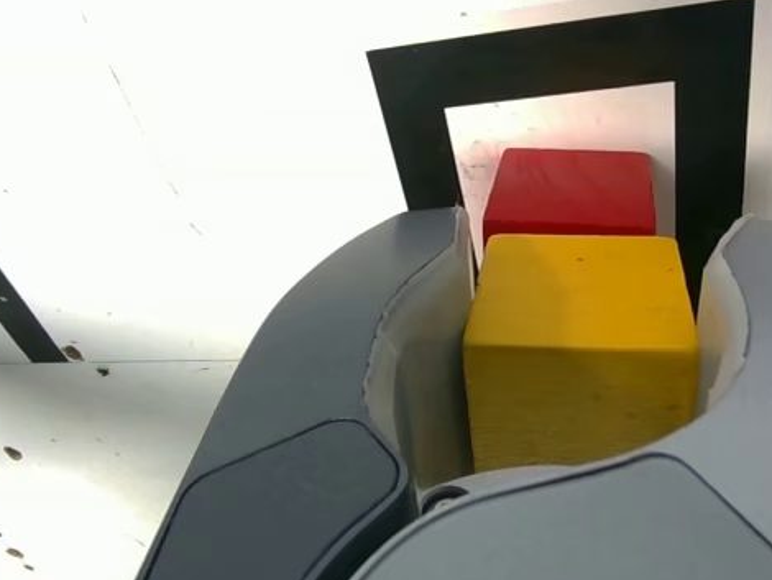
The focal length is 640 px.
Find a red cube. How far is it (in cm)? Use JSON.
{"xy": [570, 191], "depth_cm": 16.0}
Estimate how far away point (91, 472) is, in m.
0.322
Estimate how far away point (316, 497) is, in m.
0.067
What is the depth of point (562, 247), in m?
0.126
